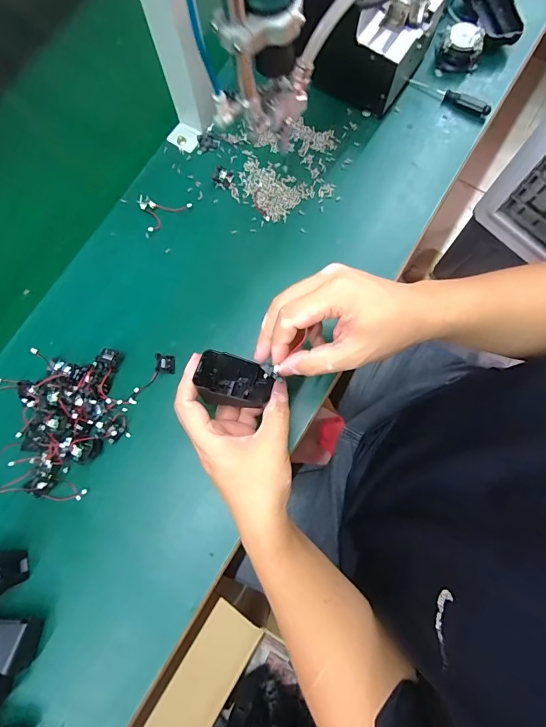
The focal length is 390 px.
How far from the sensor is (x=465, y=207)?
124.8 cm

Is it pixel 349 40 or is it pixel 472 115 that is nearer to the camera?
pixel 349 40

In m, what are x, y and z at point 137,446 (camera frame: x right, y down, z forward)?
(-0.150, 0.092, 0.440)

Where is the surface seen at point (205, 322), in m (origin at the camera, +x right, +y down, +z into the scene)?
(-0.081, -0.048, 0.471)

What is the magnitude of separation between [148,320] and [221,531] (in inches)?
9.91

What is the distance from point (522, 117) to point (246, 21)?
151.6 centimetres

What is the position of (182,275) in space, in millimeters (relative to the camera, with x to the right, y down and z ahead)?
(-110, -107, 479)

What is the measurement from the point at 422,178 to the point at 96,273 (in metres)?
0.42

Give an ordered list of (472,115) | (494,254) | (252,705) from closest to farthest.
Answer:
(472,115) < (252,705) < (494,254)

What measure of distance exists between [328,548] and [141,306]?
38.7 cm

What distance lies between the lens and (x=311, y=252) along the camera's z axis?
49.0cm

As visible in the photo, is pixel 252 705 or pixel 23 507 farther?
pixel 252 705

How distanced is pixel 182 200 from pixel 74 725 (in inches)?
22.66

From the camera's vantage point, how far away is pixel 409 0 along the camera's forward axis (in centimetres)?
42.6

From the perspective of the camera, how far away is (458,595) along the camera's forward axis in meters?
0.26

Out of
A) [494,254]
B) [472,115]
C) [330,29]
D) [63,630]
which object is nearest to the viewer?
[330,29]

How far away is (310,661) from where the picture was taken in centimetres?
32.2

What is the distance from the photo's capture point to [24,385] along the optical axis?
0.41m

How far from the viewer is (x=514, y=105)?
4.478ft

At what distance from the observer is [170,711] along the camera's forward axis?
461 millimetres

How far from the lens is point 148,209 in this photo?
486mm

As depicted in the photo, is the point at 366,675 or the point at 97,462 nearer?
the point at 366,675

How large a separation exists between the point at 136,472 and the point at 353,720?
0.29m
